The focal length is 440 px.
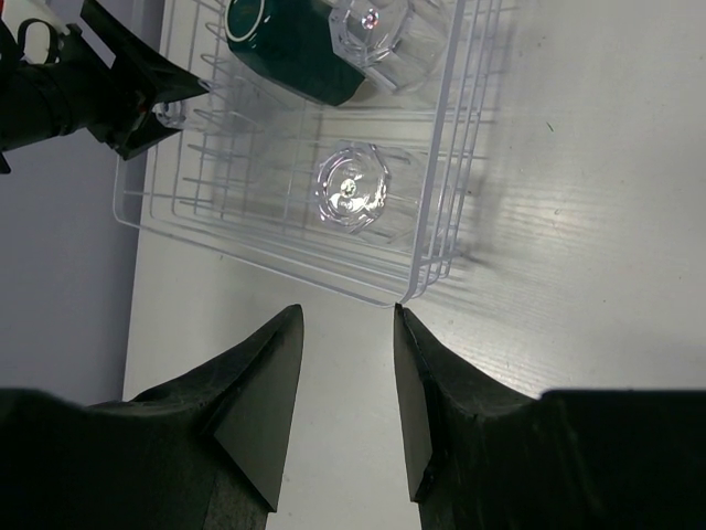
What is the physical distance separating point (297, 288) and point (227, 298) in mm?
126

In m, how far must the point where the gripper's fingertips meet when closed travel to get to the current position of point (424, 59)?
0.223

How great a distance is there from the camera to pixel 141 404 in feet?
0.223

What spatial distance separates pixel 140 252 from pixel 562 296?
2.061ft

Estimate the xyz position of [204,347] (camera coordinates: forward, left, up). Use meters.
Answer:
(0.589, 0.214, -0.115)

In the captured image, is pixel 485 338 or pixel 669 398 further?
pixel 485 338

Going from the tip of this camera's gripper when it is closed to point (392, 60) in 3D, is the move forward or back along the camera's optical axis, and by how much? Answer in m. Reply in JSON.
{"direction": "forward", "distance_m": 0.141}

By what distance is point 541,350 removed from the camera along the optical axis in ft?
1.088

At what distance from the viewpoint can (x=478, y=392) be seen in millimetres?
77

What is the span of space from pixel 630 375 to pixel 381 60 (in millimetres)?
275

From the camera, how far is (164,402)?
0.070 meters

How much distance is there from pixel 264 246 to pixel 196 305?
16.0 centimetres

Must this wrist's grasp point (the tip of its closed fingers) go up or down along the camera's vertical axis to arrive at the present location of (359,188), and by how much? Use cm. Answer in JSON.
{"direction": "up", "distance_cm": 6.9}

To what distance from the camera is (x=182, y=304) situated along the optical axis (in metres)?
0.620

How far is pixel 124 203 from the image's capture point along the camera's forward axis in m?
0.704

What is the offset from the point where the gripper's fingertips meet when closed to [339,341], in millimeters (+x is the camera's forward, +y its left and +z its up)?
(300, 18, -63)

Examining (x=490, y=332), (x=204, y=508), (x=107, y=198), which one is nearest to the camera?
(x=204, y=508)

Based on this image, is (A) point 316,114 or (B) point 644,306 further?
(A) point 316,114

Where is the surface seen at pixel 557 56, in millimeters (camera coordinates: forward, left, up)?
(323, -147, 154)

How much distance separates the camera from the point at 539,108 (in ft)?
1.085

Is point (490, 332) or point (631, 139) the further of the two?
point (490, 332)

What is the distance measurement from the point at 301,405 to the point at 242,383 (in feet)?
1.390

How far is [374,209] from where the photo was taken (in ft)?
0.945

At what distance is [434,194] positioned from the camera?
0.382 meters

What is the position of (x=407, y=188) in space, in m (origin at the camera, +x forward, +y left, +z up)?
(0.292, -0.031, 0.050)

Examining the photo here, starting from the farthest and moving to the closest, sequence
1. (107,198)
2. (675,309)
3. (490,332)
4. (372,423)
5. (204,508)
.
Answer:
1. (107,198)
2. (372,423)
3. (490,332)
4. (675,309)
5. (204,508)

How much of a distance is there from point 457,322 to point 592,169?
0.520 feet
